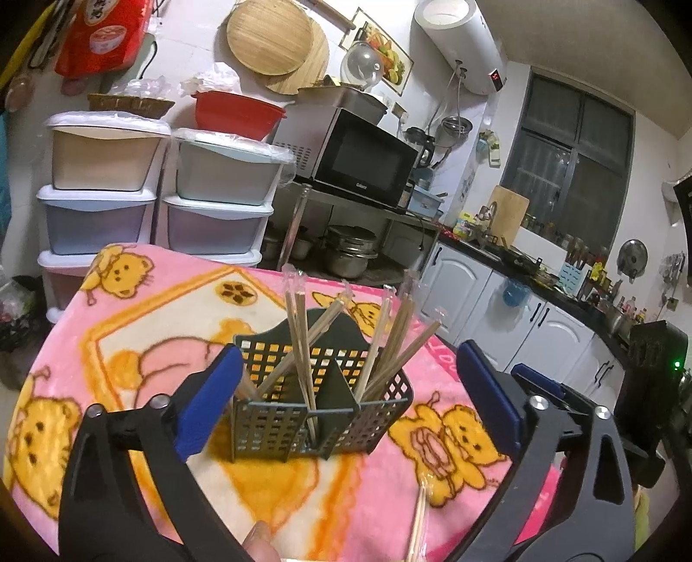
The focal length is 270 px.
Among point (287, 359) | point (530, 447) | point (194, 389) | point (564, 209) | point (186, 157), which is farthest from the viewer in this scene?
point (564, 209)

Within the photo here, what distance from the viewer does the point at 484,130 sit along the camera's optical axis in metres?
1.75

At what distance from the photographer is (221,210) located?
629mm

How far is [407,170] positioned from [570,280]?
1651 mm

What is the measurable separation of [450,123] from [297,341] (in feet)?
6.84

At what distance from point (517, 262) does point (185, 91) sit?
176.3 cm

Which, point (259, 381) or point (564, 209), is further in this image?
point (564, 209)

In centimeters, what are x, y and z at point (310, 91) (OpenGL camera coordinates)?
(-13.1, 70.0, -83.3)

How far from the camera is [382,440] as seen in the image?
31.1cm

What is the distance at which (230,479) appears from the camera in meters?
0.19

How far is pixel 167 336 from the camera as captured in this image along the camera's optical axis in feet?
1.09

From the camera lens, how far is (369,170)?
35.50 inches

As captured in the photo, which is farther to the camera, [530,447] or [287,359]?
[287,359]

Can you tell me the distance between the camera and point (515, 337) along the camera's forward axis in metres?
1.41

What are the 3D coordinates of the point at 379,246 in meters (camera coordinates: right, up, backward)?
(0.251, 0.218, -1.945)

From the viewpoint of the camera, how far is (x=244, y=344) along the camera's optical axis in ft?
0.84

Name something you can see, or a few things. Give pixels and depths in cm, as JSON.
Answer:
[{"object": "pink bear blanket", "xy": [143, 320], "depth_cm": 33.2}, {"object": "microwave", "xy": [359, 160], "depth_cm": 85.9}, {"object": "dark green perforated utensil basket", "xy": [277, 428], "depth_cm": 21.1}]

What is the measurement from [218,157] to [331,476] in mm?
678
